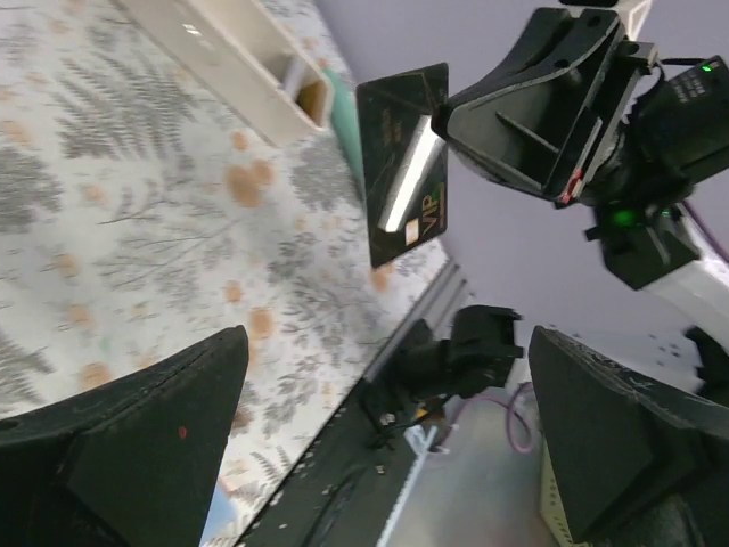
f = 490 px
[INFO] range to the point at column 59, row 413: 8.4 centimeters
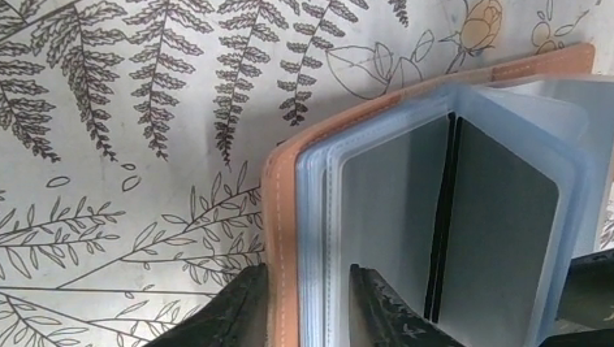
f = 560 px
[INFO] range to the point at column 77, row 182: 13.3 centimeters
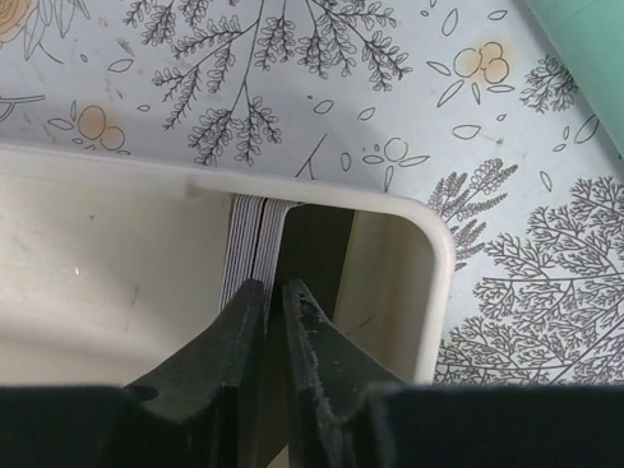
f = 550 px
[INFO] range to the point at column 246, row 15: 19.0 centimeters
